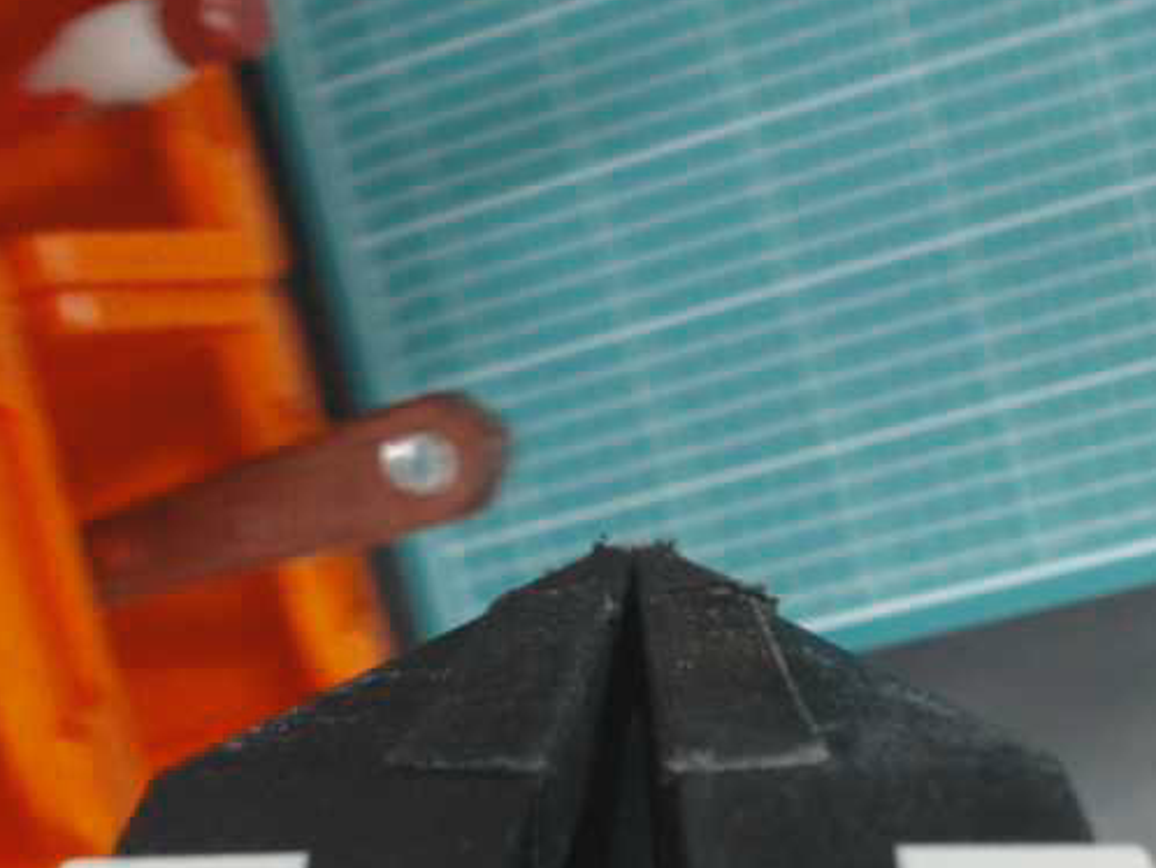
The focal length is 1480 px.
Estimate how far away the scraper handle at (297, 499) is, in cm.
29.0
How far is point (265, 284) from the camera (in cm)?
30.7
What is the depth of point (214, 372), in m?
0.314
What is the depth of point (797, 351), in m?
0.434
